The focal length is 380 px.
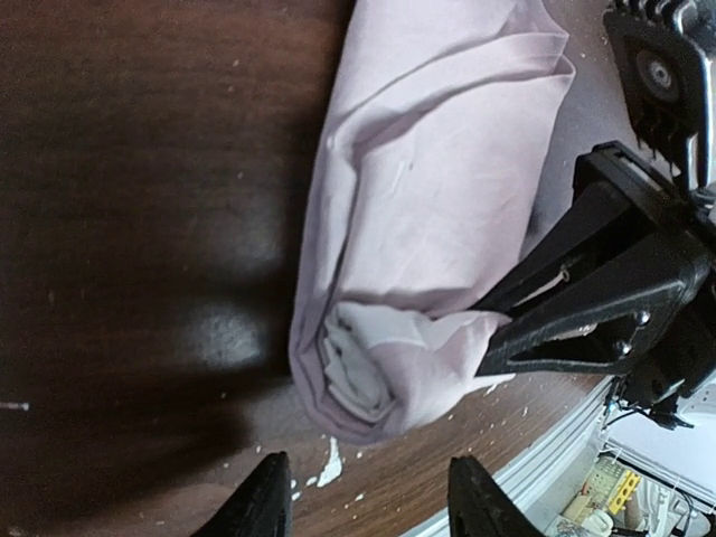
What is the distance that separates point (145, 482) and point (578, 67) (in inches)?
10.51

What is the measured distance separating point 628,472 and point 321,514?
0.944 metres

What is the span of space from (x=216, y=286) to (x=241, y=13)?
64 millimetres

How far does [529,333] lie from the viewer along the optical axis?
11.1 centimetres

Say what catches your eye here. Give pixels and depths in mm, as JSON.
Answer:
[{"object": "roll", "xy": [426, 224], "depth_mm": 112}]

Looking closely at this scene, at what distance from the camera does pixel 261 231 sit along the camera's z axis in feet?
0.285

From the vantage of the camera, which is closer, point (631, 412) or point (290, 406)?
point (290, 406)

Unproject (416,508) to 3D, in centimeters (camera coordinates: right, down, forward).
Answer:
(2.7, 12.9, 18.4)

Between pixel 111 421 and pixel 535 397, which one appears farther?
pixel 535 397

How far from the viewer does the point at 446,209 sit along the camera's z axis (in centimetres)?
11.7

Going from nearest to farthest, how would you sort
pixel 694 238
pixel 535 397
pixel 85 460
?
pixel 85 460 < pixel 694 238 < pixel 535 397

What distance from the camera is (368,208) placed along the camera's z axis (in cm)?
9.5

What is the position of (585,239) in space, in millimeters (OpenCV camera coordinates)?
(73, -13, 112)

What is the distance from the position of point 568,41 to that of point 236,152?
186 millimetres

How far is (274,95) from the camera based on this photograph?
0.079 m

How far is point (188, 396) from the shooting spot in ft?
0.281

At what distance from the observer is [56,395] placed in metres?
0.063

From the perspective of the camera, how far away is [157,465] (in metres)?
0.084
